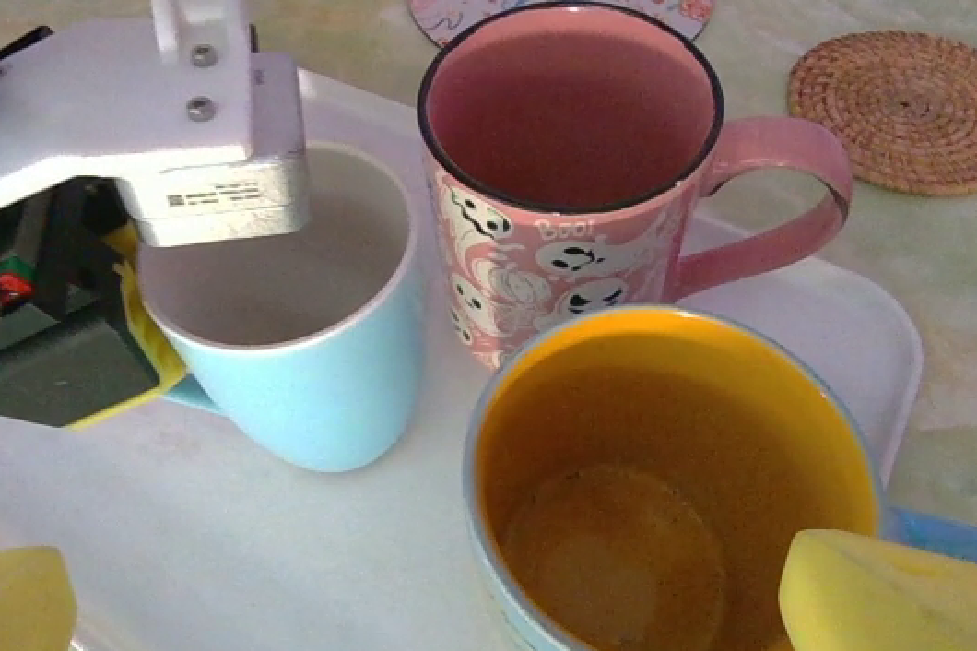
From the camera's view, which side of the light blue cup @ 306,347 should I push, left or right, to slide it toward the orange-lined mug @ 666,513?
=> left
Suppose another picture is butted against this photo's left edge. Is the orange-lined mug @ 666,513 nearer that shared border than the opposite edge?
=> no
Which way does the white tray @ 279,587 travel if it's shoved outward, away from the photo's middle, right or left?
=> left
